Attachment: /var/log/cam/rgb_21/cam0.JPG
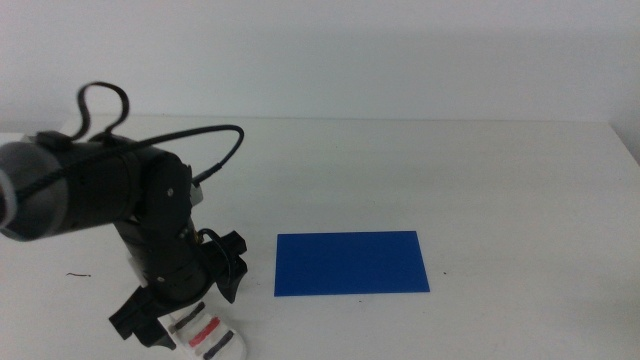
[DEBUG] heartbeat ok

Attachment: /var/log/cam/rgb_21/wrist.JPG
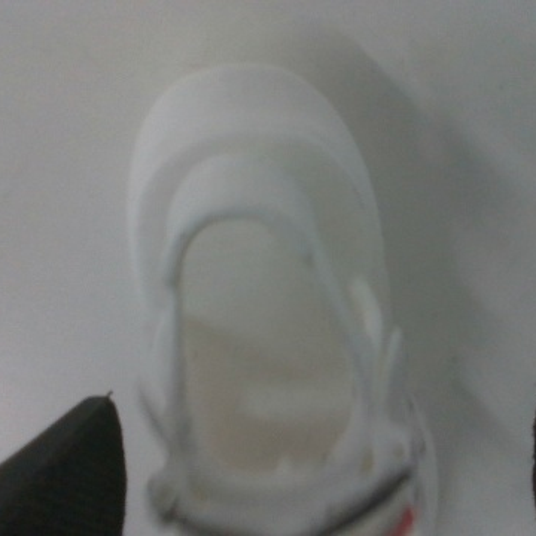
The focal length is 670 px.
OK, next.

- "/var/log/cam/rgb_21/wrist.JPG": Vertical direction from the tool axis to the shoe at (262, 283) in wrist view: up
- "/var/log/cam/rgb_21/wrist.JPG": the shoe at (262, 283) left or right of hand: left
